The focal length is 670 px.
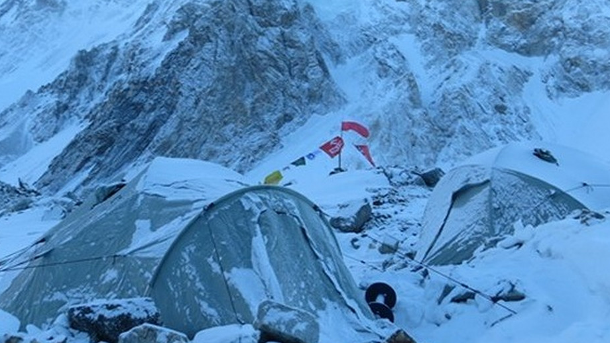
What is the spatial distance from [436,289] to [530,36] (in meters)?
56.5

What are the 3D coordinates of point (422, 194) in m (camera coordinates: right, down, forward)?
(3.29, 0.64, 18.83)

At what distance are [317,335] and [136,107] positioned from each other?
51057 mm

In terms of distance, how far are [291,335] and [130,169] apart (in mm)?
46129

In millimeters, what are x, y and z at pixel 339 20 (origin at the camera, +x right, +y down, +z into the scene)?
(3164, -14027, 62877)

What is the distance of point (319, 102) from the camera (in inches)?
2160

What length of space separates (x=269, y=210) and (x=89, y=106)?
194 ft

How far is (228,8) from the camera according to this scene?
55.8 meters

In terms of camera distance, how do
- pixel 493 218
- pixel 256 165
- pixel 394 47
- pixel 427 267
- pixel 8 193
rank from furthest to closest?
pixel 394 47 → pixel 256 165 → pixel 8 193 → pixel 493 218 → pixel 427 267

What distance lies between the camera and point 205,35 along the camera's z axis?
5483 centimetres

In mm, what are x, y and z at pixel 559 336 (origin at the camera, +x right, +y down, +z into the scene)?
(2017, 1304, 5294)

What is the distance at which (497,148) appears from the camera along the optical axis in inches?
447

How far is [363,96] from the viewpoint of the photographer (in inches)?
2162

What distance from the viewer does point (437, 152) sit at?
162 feet

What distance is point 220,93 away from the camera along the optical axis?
5384 cm

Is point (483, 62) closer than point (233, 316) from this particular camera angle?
No

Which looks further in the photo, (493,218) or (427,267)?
(493,218)

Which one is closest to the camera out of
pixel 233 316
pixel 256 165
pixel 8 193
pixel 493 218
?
pixel 233 316

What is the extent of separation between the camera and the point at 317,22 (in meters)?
61.0

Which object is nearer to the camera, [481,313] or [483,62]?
[481,313]

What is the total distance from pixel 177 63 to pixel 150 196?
160ft

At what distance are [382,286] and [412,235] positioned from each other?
237 inches

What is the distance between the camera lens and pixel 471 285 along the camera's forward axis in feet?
23.6
